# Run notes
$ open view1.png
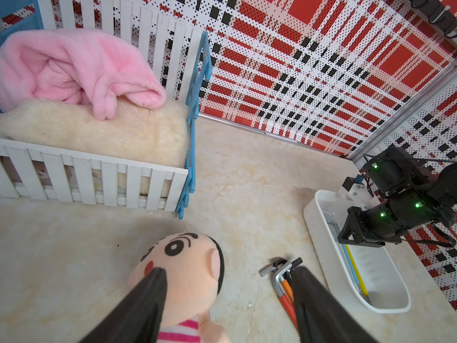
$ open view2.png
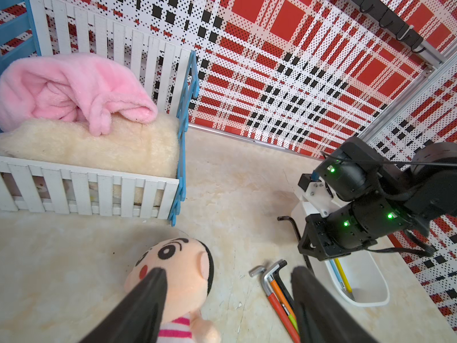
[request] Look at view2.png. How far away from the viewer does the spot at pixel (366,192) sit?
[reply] 0.252 m
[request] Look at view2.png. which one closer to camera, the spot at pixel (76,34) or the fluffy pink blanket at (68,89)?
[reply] The fluffy pink blanket at (68,89)
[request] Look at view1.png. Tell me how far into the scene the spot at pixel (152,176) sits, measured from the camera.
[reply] 0.271 m
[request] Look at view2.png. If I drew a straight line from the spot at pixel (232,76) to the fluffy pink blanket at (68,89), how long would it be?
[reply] 0.412 m
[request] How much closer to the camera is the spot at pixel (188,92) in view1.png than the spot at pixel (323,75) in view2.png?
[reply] 0.177 m
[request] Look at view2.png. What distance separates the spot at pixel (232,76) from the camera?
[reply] 0.568 m
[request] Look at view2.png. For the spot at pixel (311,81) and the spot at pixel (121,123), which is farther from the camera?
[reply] The spot at pixel (311,81)
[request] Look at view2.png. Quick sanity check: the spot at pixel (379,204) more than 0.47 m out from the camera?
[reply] Nope
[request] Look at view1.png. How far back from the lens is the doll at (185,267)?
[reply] 0.206 m
